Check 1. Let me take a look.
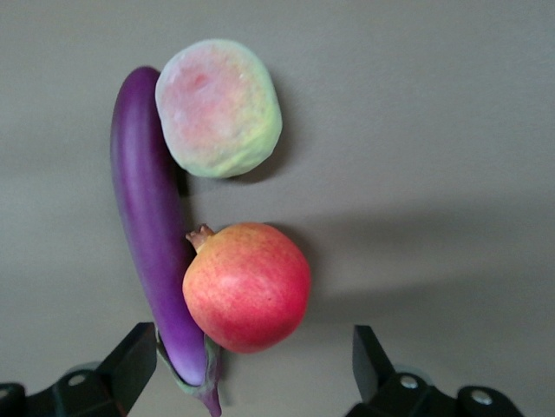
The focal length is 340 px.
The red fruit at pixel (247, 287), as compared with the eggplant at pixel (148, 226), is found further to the right in the image.
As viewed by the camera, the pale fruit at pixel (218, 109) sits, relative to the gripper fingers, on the left.
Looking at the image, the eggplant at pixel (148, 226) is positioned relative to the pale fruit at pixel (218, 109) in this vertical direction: down.
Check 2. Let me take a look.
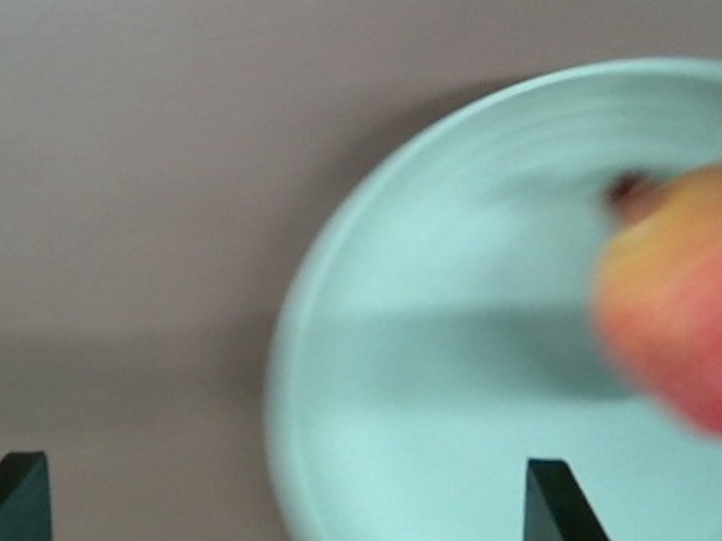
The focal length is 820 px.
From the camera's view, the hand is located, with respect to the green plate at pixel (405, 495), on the left.
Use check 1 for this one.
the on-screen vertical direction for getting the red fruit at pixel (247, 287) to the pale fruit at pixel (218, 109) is up
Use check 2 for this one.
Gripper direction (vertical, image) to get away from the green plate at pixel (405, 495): up.
